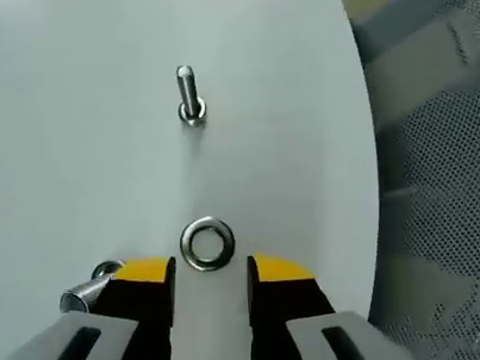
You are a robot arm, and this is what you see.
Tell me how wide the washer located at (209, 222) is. Just about 0.037 metres.
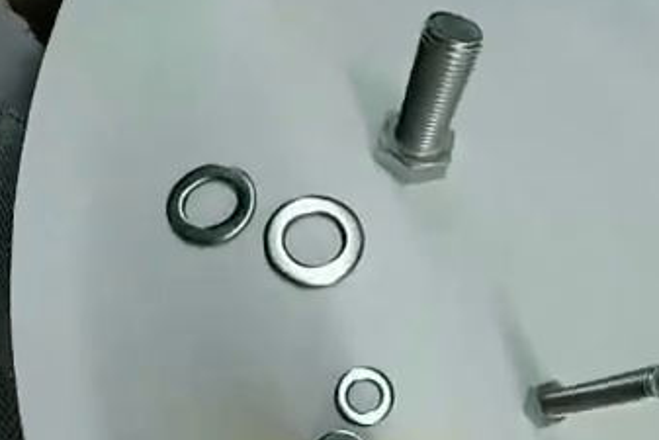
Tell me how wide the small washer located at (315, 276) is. Just about 0.037 metres.
